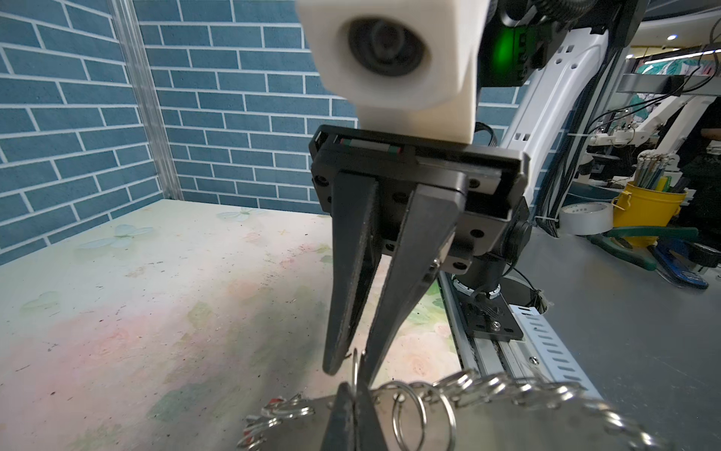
pixel 223,129 depth value (inches): 26
closest between pixel 93,208 and pixel 474,311: pixel 474,311
straight-line distance pixel 208,317 to pixel 64,133 (inches): 20
pixel 568,277 depth from viewpoint (inches): 18
farther item, pixel 64,133 vs pixel 208,317: pixel 64,133
depth to pixel 366,136 (inches): 4
